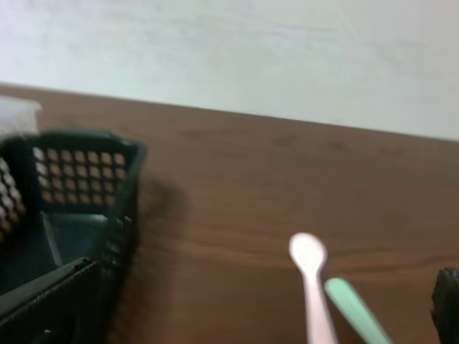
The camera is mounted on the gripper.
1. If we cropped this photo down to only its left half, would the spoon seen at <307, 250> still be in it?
no
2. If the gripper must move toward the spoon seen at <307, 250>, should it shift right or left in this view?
right
